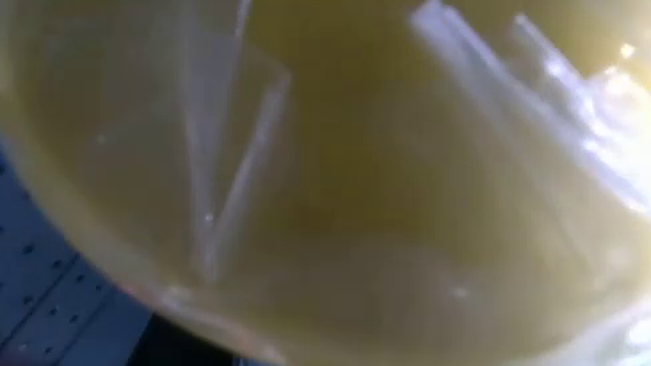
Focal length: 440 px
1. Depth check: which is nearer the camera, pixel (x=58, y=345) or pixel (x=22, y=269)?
pixel (x=22, y=269)
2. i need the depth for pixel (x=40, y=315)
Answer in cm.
25.7
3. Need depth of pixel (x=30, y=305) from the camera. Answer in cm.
24.7
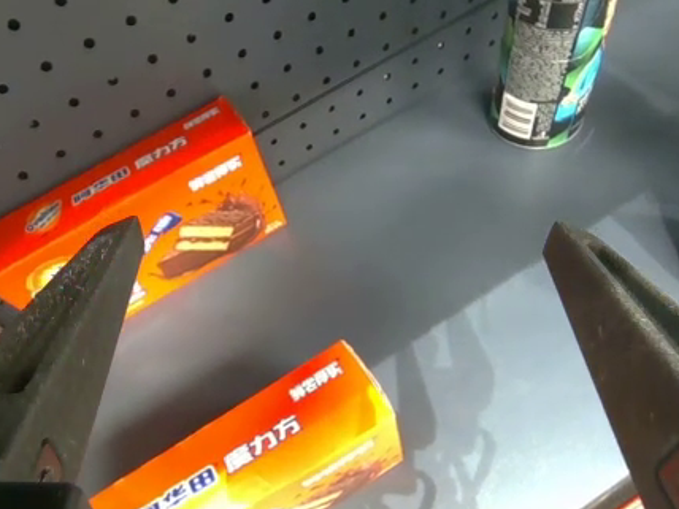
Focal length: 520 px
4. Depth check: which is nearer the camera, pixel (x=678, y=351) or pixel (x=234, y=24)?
pixel (x=678, y=351)
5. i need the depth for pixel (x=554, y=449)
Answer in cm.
28.2
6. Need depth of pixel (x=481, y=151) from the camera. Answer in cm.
39.6
